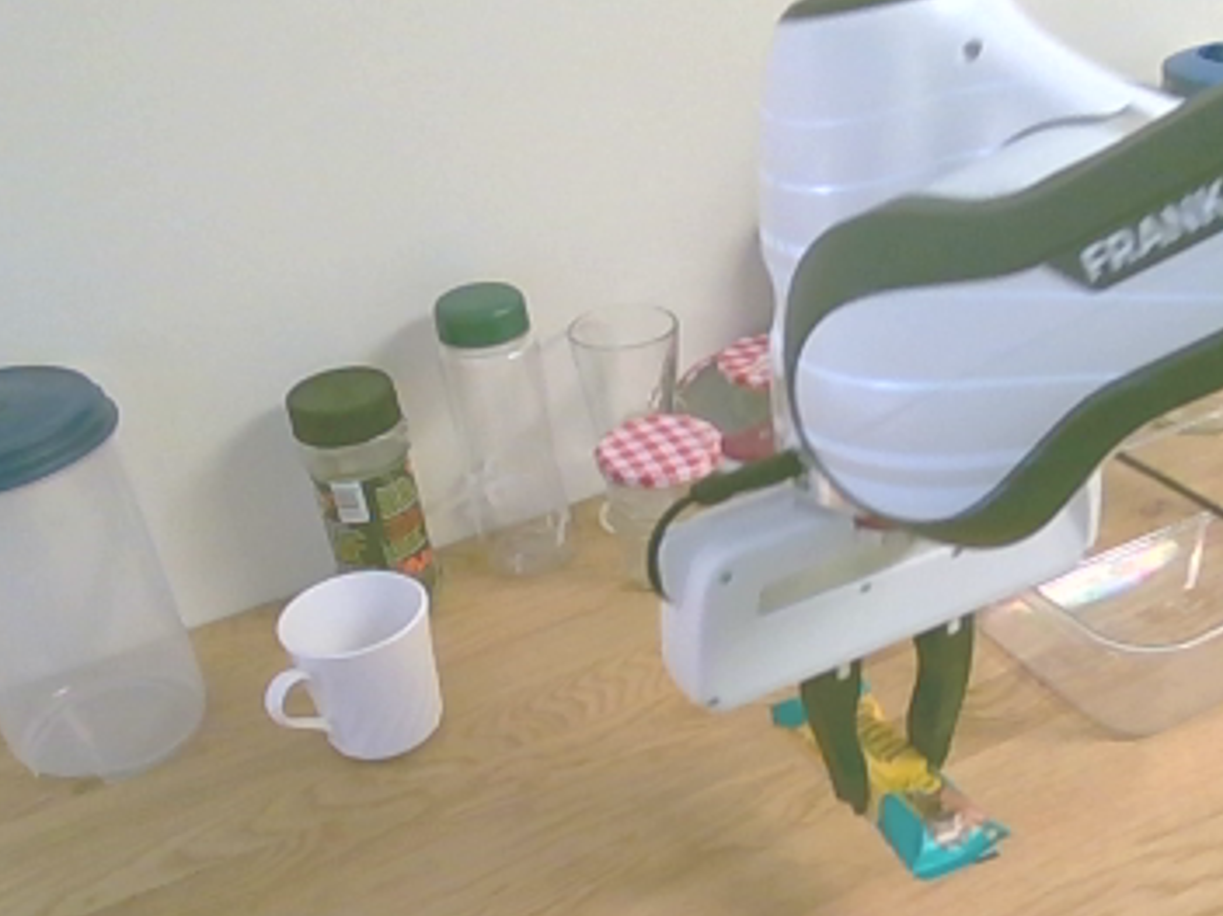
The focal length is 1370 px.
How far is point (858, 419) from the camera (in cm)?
36.7
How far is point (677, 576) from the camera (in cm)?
52.2
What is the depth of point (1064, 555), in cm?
60.0
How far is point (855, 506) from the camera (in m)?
0.389
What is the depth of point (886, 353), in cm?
35.6
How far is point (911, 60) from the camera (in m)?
0.422
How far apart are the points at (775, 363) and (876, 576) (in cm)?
9.8
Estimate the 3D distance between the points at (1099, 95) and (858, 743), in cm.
28.7
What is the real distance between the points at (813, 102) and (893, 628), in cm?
21.8
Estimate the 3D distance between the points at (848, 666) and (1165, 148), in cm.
30.5
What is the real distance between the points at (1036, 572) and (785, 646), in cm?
12.5
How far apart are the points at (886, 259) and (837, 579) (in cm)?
20.4
